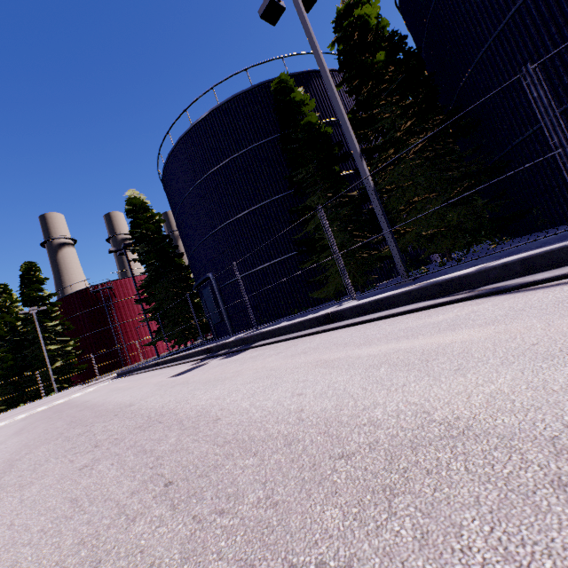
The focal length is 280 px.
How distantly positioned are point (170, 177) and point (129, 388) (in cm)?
1536

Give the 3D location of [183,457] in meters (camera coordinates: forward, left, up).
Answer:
(1.69, 0.60, -1.03)

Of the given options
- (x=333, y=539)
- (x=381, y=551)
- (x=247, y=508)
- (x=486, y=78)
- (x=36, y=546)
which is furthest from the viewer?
(x=486, y=78)

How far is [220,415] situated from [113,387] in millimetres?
10199

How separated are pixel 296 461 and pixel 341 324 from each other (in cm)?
345

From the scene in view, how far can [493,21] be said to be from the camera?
8477mm

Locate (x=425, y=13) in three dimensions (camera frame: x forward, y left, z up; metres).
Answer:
(11.14, -5.55, 10.60)

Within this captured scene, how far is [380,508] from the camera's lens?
2.69 feet

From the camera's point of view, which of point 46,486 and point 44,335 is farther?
point 44,335

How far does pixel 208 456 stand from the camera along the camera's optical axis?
1582 millimetres

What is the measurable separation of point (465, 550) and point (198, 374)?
512cm

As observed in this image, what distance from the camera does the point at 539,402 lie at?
1.03m

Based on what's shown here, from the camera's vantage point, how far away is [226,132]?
51.3ft

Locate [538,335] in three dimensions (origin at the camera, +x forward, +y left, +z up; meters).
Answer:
(1.61, -1.44, -0.29)

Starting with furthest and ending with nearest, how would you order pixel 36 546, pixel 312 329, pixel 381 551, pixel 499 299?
pixel 312 329
pixel 499 299
pixel 36 546
pixel 381 551

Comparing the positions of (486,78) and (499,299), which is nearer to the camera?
(499,299)

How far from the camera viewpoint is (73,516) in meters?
1.44

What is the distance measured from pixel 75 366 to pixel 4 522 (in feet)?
156

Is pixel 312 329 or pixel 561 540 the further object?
pixel 312 329

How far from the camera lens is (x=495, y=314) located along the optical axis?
7.59ft

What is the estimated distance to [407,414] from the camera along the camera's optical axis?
4.19ft

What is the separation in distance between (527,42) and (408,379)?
36.6 ft

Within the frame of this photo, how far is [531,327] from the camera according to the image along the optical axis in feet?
5.79
